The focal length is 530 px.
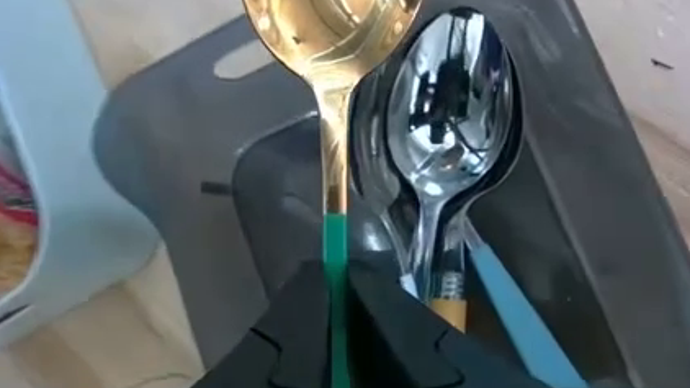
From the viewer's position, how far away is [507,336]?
0.19 meters

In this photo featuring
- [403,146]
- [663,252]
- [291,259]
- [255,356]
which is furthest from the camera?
[291,259]

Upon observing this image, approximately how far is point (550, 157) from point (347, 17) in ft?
0.43

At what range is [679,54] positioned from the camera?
20.1cm

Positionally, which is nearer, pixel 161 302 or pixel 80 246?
pixel 80 246

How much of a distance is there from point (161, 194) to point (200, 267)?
40 mm

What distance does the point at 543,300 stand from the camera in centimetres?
20.5

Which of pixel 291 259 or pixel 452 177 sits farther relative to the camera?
pixel 291 259

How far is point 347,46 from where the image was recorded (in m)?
0.10

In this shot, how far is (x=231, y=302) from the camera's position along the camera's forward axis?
23.3 centimetres

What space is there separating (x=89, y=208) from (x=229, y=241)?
2.68 inches

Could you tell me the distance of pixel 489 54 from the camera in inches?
6.46

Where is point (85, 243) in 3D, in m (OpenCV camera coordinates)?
(-0.091, 0.017, 0.180)

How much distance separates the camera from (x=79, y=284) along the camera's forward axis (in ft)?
0.66

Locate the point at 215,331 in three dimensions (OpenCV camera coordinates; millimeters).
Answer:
(-58, 61, 234)

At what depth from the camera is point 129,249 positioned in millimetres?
218

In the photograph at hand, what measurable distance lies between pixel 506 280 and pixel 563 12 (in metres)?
0.10

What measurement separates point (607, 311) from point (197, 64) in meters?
0.20

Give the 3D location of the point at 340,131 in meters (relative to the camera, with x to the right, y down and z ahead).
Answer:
(-0.001, -0.012, 0.106)

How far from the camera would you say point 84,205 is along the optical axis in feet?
0.59

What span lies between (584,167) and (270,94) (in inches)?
5.08

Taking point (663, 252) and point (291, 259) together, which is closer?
point (663, 252)

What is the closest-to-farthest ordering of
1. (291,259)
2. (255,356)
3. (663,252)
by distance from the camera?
1. (255,356)
2. (663,252)
3. (291,259)
